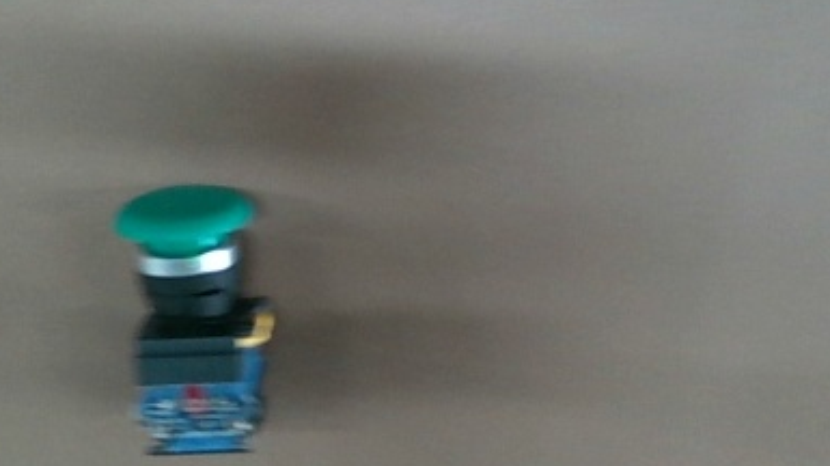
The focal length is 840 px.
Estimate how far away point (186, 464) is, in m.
0.287
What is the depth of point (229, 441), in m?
0.252
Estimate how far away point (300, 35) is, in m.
0.249
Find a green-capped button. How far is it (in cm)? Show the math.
Location: (173, 221)
Edges: (115, 222), (249, 222)
Span in the image = 249 - 115 = 134 px
Actual span ≈ 3.8 cm
Depth = focal length * actual span / span in the image = 840 * 3.8 / 134 = 23.8 cm
